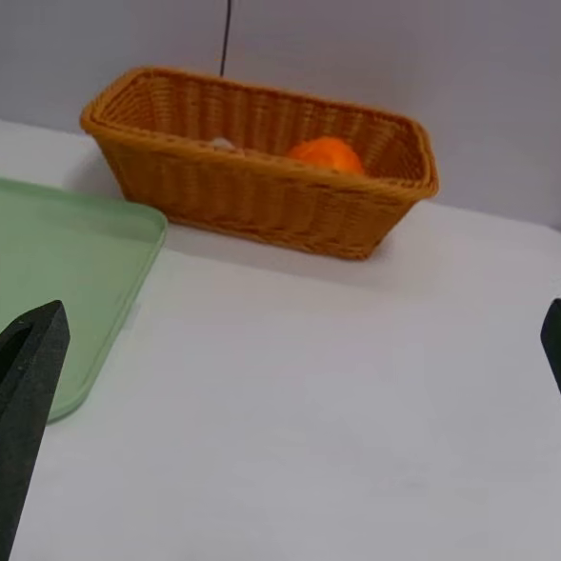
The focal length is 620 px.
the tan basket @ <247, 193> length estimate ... 26.5 cm.
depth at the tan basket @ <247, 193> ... 50.2 cm.
